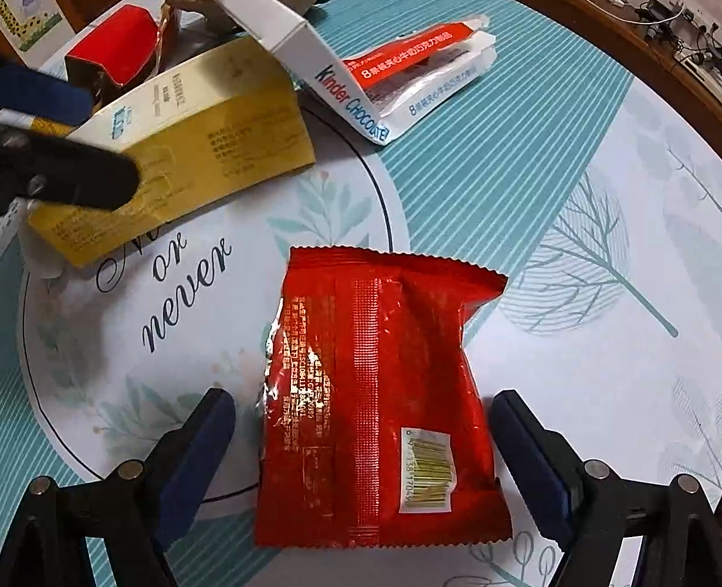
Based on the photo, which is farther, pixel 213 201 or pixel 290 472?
pixel 213 201

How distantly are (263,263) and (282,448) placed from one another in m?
0.068

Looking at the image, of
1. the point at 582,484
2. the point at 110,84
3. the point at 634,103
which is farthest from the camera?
the point at 634,103

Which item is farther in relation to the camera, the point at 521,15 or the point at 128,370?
the point at 521,15

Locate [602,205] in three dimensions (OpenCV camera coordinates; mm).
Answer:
(122, -45, 149)

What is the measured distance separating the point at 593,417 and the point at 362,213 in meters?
0.128

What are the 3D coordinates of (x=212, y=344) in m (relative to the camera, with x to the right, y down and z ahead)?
(-0.055, 0.019, 0.126)

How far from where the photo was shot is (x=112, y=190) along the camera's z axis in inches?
3.56

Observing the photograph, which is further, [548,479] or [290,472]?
[290,472]

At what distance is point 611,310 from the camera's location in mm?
134

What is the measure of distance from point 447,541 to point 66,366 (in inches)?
6.67

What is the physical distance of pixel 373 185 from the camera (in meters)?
0.146

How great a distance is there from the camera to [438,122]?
6.19 inches

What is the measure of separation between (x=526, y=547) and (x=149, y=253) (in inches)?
7.77

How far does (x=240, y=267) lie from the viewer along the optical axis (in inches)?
5.28

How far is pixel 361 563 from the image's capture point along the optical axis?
0.105m

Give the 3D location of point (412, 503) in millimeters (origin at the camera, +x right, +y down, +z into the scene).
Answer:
(17, 68, 102)

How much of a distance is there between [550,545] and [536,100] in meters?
0.223

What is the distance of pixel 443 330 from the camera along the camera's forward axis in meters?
0.119

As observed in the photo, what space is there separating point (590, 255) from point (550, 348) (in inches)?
2.01

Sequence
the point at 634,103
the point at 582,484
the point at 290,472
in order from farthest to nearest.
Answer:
the point at 634,103, the point at 290,472, the point at 582,484

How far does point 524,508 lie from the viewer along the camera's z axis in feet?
0.360

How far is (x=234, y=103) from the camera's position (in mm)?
106
